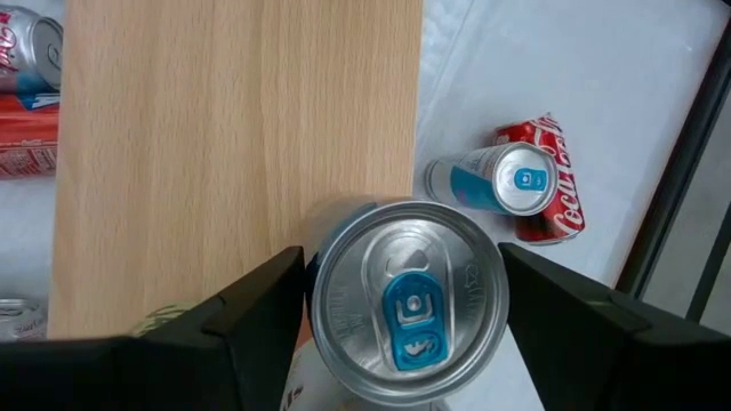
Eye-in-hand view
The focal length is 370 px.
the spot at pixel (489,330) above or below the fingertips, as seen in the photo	Below
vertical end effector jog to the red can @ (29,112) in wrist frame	Up: 2.5 cm
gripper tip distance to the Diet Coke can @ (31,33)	33.0 cm
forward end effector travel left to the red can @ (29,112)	17.1 cm
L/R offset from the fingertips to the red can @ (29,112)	Left: 25.0 cm
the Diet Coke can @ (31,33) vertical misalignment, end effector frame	Up: 7.8 cm
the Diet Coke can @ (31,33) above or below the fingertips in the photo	Above
